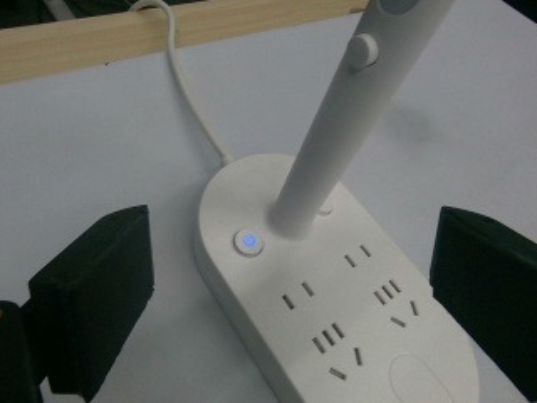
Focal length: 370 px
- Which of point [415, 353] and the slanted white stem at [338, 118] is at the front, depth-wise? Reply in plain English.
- When point [415, 353] and the slanted white stem at [338, 118] are compared by distance to the camera, the closer is the slanted white stem at [338, 118].
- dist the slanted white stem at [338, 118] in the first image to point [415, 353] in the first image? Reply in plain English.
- In the real scene, the slanted white stem at [338, 118] in the first image and point [415, 353] in the first image are separated by 12.3 centimetres, point to point.
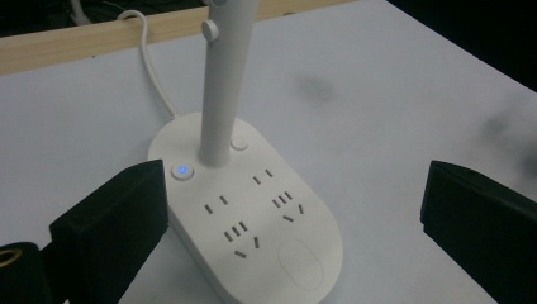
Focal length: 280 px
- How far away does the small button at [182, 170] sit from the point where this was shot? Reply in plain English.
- The camera is separated from the small button at [182, 170] by 20.4 centimetres.
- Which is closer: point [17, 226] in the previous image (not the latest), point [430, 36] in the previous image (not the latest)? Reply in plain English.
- Of point [17, 226] in the previous image (not the latest) and point [430, 36] in the previous image (not the latest), the lower depth value goes to point [430, 36] in the previous image (not the latest).
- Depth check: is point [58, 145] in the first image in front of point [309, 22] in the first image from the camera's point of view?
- Yes
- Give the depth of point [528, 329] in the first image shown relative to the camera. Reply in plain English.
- Along the camera's viewing axis, point [528, 329] in the first image shown is 7.2 centimetres out.
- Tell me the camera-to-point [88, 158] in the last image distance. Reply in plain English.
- Point [88, 158] in the last image lies at roughly 22.7 centimetres from the camera.
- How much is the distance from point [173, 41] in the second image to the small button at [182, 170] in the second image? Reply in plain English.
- In the real scene, point [173, 41] in the second image and the small button at [182, 170] in the second image are separated by 21.5 centimetres, point to point.
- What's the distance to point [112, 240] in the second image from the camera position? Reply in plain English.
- Point [112, 240] in the second image is at a depth of 6.4 centimetres.
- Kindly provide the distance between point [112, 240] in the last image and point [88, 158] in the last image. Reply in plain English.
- Measured in 3D, the distance from point [112, 240] in the last image to point [88, 158] in the last image is 19.9 centimetres.
